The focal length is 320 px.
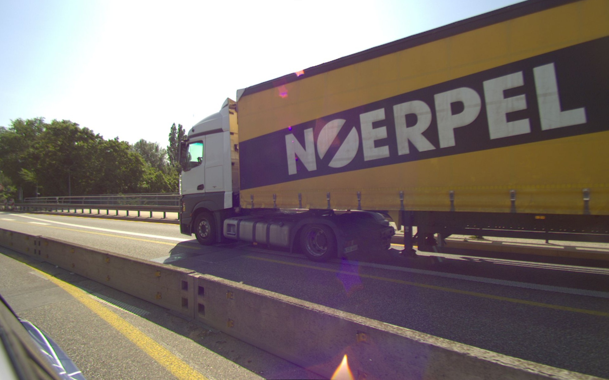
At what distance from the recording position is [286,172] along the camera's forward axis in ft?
26.6

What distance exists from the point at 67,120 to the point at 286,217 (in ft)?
137

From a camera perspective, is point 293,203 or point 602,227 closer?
point 602,227

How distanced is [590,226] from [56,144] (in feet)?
156

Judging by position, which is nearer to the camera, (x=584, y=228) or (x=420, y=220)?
(x=584, y=228)

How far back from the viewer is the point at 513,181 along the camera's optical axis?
4398 mm

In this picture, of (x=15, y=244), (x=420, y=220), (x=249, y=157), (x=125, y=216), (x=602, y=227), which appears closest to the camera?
(x=602, y=227)

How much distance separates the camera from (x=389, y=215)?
24.2 feet

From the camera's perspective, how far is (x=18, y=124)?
71.4 m

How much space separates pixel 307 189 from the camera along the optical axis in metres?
6.49

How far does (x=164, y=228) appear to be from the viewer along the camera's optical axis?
1252 cm

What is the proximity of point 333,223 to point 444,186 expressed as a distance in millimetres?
2216

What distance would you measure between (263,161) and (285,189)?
860 millimetres

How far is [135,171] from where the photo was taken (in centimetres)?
3569

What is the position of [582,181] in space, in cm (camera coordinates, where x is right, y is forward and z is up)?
(357, 400, 9)

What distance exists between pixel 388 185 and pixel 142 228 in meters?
10.9

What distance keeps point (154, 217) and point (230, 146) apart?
36.9ft

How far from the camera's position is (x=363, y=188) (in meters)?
5.76

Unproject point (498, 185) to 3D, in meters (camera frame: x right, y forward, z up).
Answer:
(2.85, 4.53, 0.05)

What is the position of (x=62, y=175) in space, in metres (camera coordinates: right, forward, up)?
(-27.22, 36.22, 1.48)

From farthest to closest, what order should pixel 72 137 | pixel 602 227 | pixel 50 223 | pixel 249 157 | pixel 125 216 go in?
1. pixel 72 137
2. pixel 125 216
3. pixel 50 223
4. pixel 249 157
5. pixel 602 227

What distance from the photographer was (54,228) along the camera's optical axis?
1368cm
